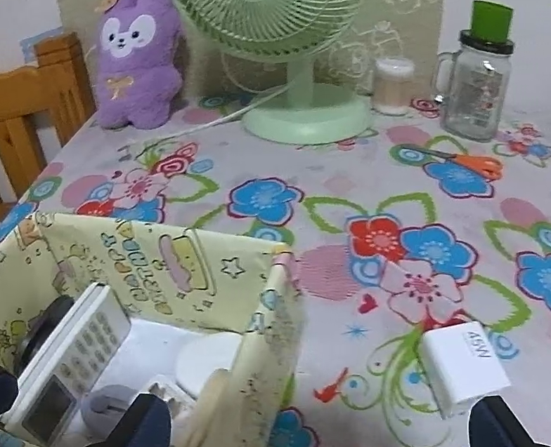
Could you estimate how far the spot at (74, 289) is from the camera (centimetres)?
30.6
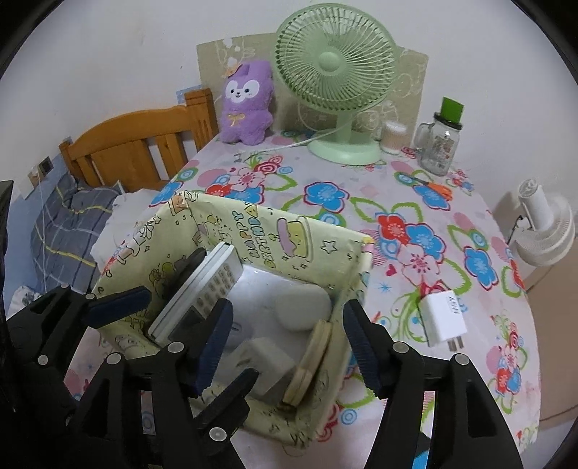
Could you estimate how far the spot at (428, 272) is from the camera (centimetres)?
25.1
